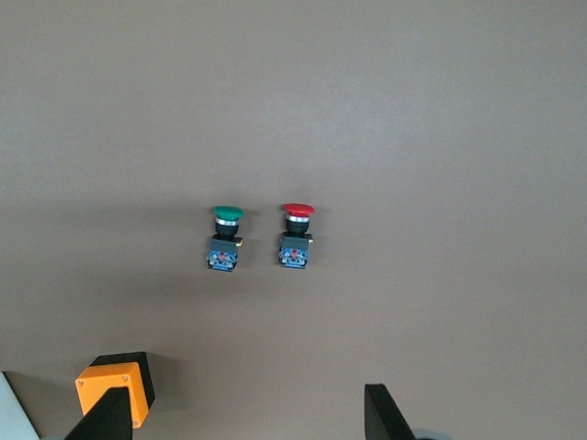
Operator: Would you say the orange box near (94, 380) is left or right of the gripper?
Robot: left
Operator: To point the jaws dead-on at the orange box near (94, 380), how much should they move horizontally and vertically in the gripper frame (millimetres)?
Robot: left by 213 millimetres, down by 146 millimetres
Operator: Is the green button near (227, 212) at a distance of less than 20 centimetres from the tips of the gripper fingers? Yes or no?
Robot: no
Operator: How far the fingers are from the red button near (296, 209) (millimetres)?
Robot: ~341 millimetres
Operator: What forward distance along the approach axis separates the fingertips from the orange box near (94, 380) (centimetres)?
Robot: ~32.3 centimetres
